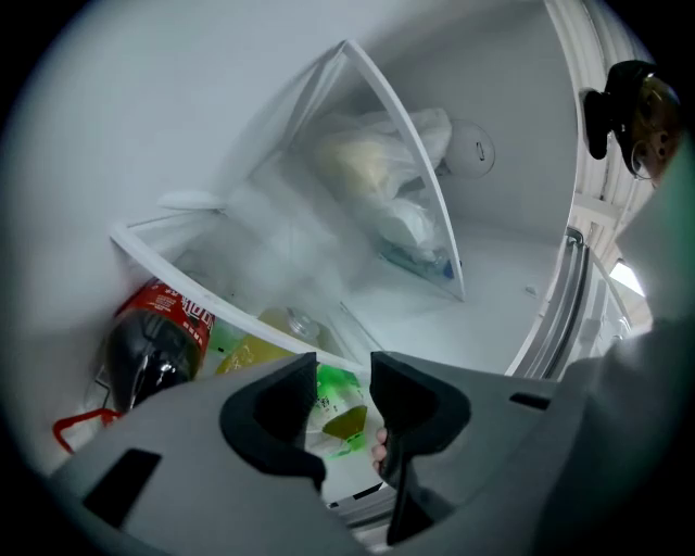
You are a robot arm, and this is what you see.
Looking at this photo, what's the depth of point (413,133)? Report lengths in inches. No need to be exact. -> Around 4 inches.
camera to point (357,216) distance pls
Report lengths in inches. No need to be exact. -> Around 15 inches.
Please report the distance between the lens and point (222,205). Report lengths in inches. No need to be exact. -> Around 10 inches.
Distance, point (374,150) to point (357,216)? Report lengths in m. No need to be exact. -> Around 0.19 meters.
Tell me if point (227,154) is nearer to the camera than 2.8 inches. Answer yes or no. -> No.
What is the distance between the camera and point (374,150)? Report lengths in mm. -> Around 201 millimeters.
